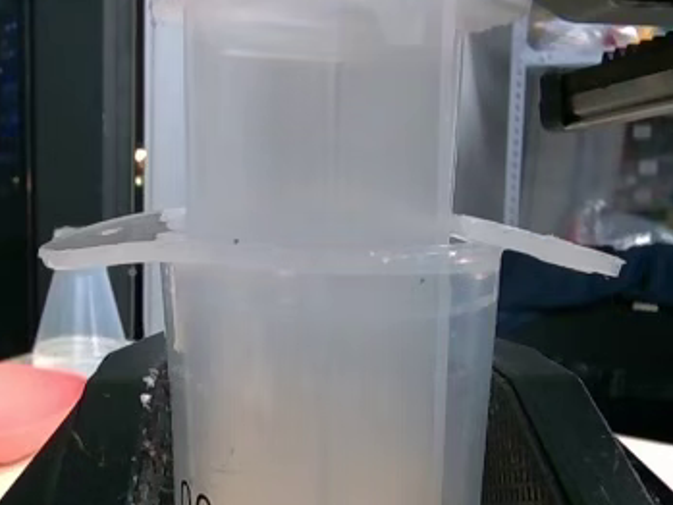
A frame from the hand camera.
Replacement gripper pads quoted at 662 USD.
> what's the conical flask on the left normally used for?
Holding and mixing liquids
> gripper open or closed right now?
It's partly open, with the black jaws on either side of the translucent cylinder.
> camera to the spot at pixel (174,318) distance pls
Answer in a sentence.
The camera is 7.8 cm from the spot at pixel (174,318).
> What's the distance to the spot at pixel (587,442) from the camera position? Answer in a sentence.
It's 7.4 cm away.
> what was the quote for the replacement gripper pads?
The replacement gripper pads were quoted at 662 USD.
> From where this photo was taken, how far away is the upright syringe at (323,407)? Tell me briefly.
Somewhere near 7.2 cm.
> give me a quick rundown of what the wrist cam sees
A big translucent plastic cylinder with side flanges, which looks like a large syringe, fills the middle of the view between black gripper parts. A conical flask and a reddish-pink bowl-like item sit on the left. Behind it are a dark window and a metal upright with blurry clutter on the right.
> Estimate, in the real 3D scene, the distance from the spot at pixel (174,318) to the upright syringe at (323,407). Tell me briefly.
Best guess: 1.9 cm.
